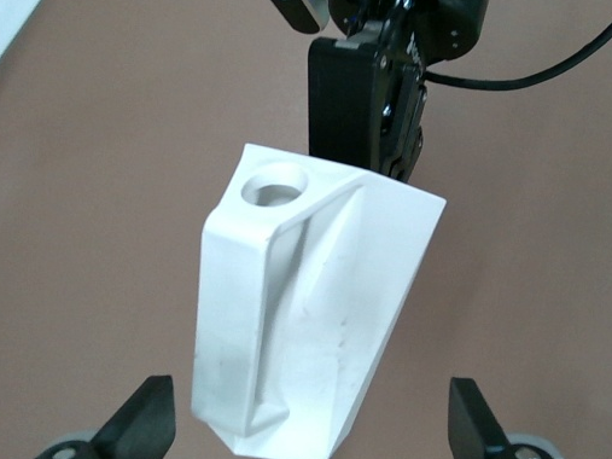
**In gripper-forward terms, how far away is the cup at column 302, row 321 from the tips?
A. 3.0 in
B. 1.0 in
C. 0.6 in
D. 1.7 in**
B

